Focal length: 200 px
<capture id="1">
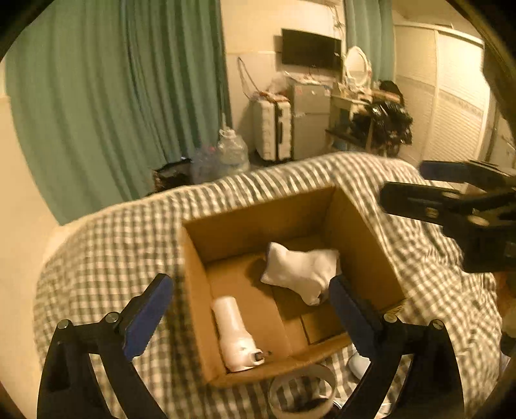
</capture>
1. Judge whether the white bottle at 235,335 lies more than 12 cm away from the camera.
Yep
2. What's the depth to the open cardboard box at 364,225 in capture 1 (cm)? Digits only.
21.1
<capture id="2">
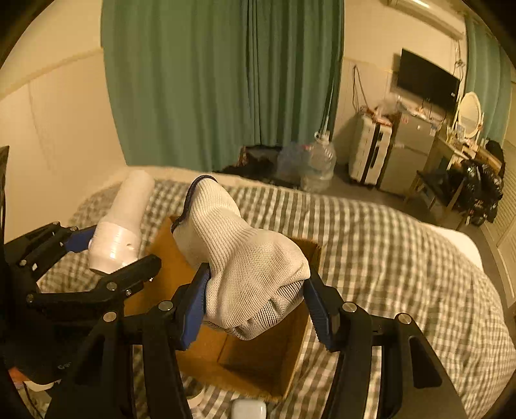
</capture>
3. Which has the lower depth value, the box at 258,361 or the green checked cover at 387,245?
box
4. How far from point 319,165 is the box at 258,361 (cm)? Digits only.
149.9
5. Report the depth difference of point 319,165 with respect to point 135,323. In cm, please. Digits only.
144.2
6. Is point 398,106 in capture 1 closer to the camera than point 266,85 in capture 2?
Yep
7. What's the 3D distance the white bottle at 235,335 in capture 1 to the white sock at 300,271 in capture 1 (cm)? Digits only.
11.9
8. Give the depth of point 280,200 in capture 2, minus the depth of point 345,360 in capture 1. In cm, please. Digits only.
16.2
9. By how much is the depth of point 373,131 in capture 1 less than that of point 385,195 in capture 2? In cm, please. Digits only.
45.9
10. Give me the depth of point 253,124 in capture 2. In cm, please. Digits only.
199.6
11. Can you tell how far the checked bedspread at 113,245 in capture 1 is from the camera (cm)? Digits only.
25.2
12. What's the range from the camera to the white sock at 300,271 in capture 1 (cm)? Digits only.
25.7
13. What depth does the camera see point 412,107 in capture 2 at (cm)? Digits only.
127.5
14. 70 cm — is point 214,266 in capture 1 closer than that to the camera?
Yep
